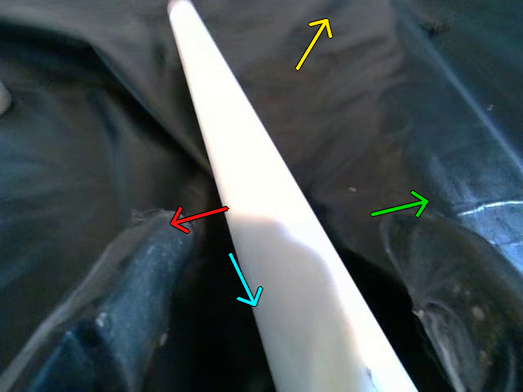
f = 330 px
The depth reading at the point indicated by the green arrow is 0.13 m.
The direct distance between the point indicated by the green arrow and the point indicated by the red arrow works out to 0.10 m.
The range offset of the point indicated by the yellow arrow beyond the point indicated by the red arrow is 0.13 m.
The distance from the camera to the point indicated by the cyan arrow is 0.10 m.
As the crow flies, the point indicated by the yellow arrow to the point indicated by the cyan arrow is 0.20 m.
